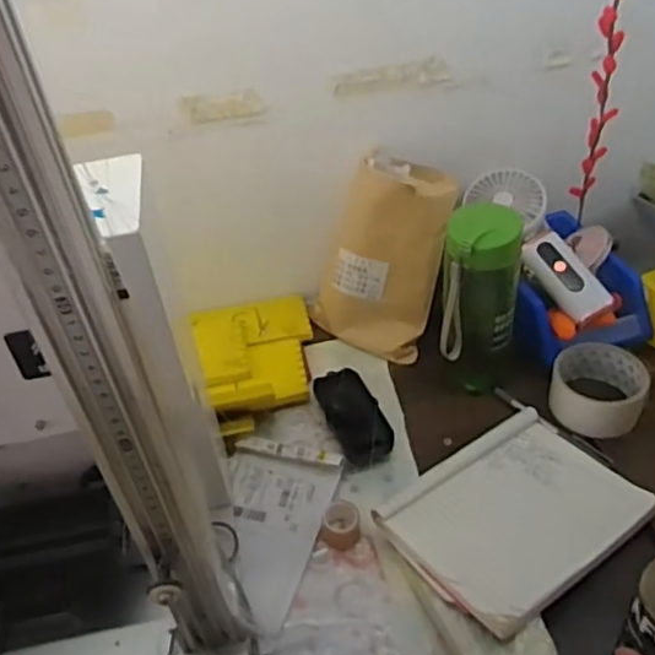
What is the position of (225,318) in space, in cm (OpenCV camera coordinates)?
(-12.2, -1.1, 81.8)

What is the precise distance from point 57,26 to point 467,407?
53.6 cm

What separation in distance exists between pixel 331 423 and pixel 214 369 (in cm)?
13.8

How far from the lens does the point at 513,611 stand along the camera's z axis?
52.4 centimetres

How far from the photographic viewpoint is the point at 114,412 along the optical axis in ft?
1.171

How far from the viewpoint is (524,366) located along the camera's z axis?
2.332 ft

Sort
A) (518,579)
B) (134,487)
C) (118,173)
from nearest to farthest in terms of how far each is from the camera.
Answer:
(134,487), (118,173), (518,579)

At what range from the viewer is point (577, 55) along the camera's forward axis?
0.708m

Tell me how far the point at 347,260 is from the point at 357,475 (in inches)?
8.94

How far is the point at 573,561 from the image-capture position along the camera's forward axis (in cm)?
56.5

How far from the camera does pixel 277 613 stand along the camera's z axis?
1.890ft

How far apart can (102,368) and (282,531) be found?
33.9 cm

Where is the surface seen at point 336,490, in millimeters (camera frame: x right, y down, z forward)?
(8, 151, 650)

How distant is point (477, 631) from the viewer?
1.715 feet

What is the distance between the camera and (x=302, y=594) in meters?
0.589

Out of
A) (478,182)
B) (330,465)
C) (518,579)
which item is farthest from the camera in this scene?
(478,182)

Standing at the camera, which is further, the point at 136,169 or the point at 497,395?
the point at 497,395

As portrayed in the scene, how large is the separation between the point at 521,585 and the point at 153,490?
0.306 m

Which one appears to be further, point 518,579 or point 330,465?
point 330,465

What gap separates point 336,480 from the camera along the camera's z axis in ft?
2.142

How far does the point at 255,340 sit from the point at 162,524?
36.5cm

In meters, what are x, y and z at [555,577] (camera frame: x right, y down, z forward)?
(0.177, 0.194, 0.552)

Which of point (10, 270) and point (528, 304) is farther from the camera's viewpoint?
point (528, 304)
